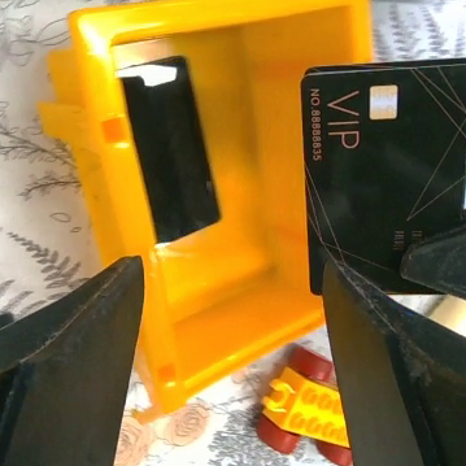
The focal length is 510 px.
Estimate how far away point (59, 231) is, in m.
0.229
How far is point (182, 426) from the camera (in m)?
0.291
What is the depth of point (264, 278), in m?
0.295
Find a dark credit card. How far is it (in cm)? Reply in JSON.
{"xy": [384, 126], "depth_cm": 16.8}
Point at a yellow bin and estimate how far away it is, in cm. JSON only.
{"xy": [229, 299], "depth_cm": 28.1}
